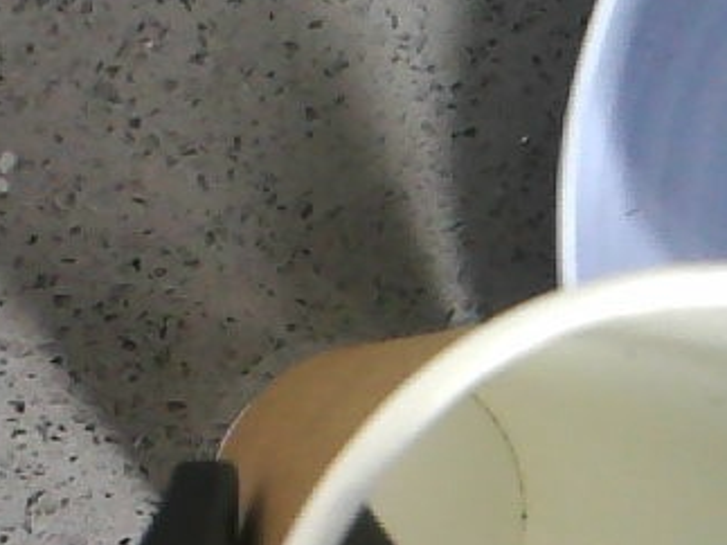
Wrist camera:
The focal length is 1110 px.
The spot at pixel (377, 7) is it farther from camera than the spot at pixel (253, 510)? (yes/no) yes
What's the distance from my viewpoint to the spot at pixel (331, 206) in centimeters? 20.7 centimeters
I'm wondering how far the spot at pixel (307, 70) is from the spot at pixel (446, 530). [centimeters] 8.7 centimeters
The spot at pixel (307, 70) — depth in centimeters? 20.6 centimeters
How far off is the spot at pixel (498, 174) from whoever took this picture in centimeters? 21.2 centimeters
Please tell me the depth of the spot at pixel (462, 41) as seen from the camera. [centimeters] 21.1 centimeters
how far away is the spot at pixel (446, 530) from the camera in this shot
[centimeters] 19.9 centimeters
